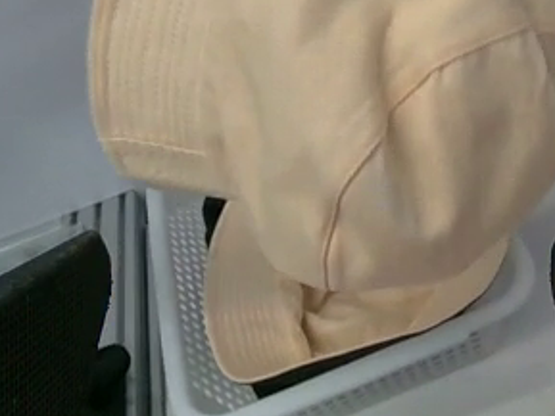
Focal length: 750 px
The straight-line distance between the surface at (262, 267) and the surface at (369, 376) is 159 millimeters.
Looking through the camera, the surface at (39, 232) is about 870 millimeters away.
The camera is separated from the surface at (413, 390) by 585 millimeters.
